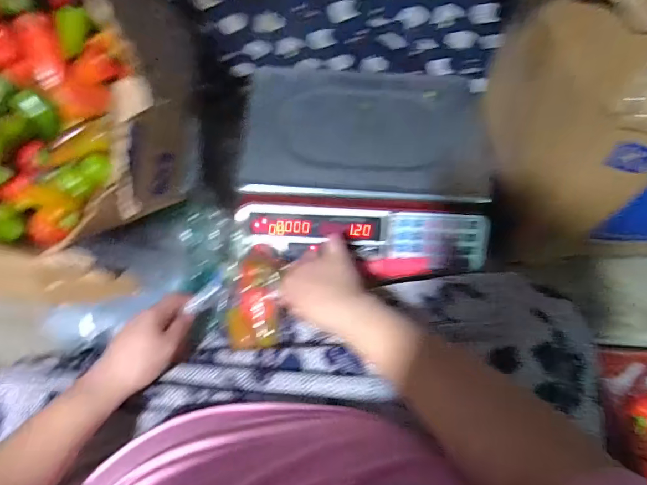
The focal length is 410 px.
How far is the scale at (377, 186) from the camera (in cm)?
59.0
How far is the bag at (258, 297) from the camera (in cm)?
50.1
